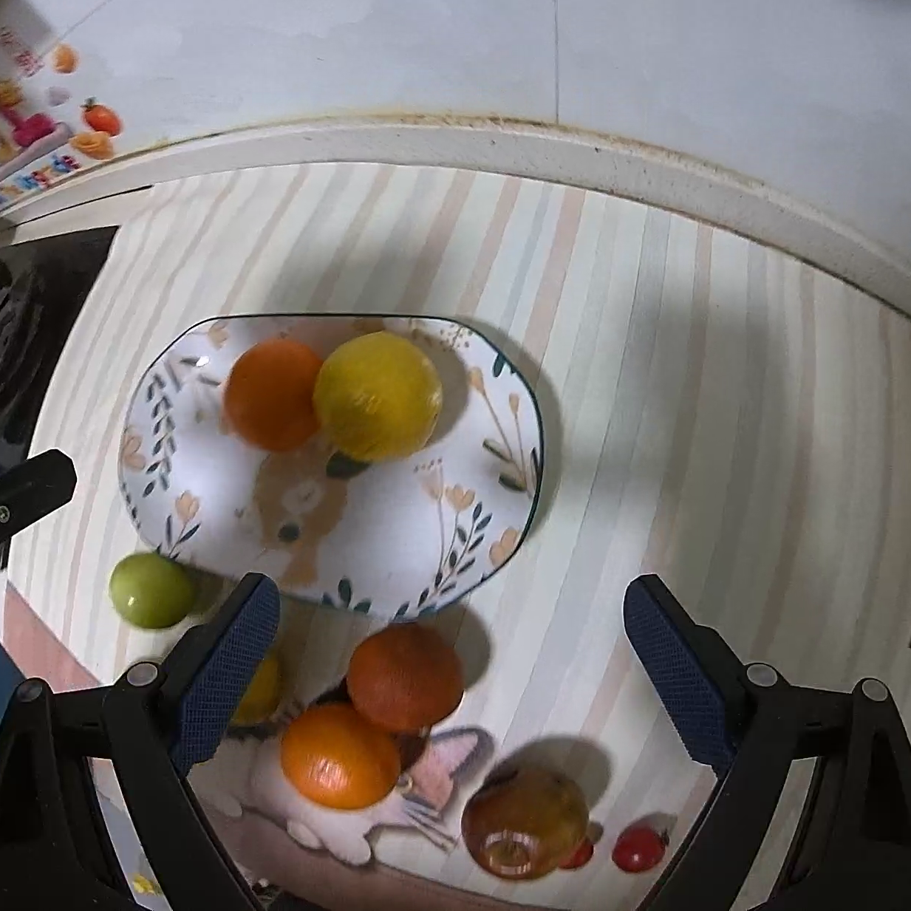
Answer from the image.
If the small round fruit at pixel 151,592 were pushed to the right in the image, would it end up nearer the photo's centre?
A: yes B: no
A
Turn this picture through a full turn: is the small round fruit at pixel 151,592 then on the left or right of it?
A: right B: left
B
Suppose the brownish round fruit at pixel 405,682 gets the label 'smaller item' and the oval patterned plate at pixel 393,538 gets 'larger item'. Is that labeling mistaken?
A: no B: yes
A
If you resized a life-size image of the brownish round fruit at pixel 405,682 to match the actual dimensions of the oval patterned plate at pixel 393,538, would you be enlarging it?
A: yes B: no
A
